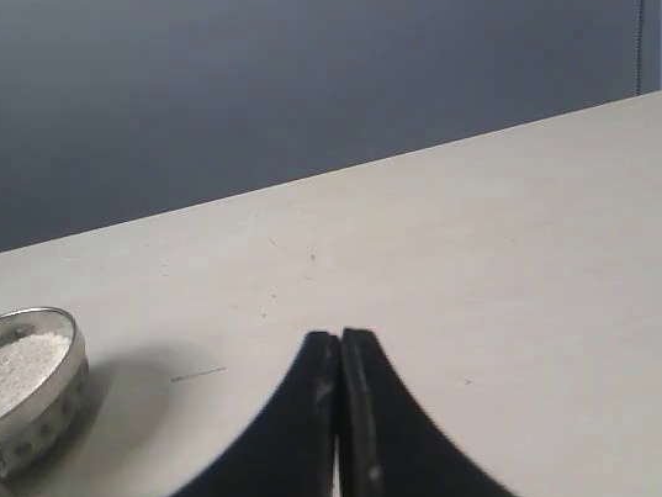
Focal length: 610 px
> Could you estimate how far the bowl at pixel (38, 414) is from the camera? A rough figure will do.
386 millimetres
> What is the direct line distance between the bowl at pixel (38, 414) and point (518, 390)? A rough figure will do.
289 millimetres
> Along the camera's optical axis, how much farther is point (160, 157) than point (20, 4)? A rough figure will do.
124 millimetres
> When you look at this photo, can you tell me which of the two, point (620, 280) or point (33, 271), is positioned farther away from the camera that took it?
point (33, 271)
